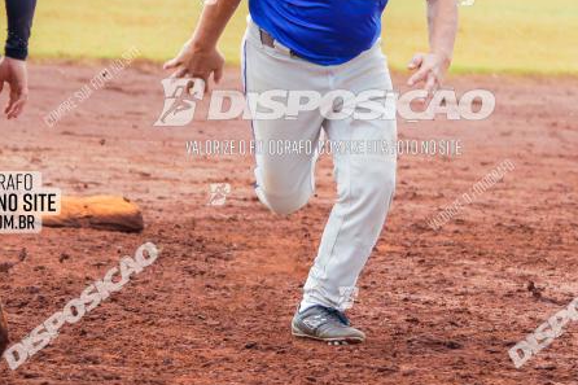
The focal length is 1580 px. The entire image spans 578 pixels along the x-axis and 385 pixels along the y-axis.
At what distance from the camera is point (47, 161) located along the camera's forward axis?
10.7 m

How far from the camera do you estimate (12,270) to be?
7.54 meters

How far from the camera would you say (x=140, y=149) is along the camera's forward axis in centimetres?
1151

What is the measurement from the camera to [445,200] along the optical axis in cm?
1007

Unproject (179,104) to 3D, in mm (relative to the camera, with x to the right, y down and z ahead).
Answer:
(-915, -737, 13259)

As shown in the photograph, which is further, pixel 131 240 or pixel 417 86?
pixel 131 240

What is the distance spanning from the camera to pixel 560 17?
22.6 metres

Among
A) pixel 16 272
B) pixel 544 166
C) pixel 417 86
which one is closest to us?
pixel 417 86

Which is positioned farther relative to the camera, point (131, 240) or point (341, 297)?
point (131, 240)

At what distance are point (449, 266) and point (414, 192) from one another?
228 centimetres

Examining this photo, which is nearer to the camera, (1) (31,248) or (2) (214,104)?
(1) (31,248)

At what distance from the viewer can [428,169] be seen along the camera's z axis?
11250 mm

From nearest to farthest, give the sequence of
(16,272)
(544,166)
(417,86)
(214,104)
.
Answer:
(417,86) → (16,272) → (544,166) → (214,104)

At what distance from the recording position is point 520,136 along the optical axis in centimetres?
1284

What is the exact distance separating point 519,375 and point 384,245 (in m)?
2.73

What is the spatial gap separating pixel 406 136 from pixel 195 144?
1.88 m

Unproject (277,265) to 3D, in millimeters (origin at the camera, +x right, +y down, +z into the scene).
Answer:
(-55, 363, 7969)

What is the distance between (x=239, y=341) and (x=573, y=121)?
316 inches

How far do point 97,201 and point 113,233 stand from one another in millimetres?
279

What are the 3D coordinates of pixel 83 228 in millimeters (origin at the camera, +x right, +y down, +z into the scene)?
(-1108, 195, 8610)

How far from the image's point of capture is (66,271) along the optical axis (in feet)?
24.9

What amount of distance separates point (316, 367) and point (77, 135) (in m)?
6.28

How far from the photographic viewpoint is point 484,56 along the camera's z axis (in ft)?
59.8
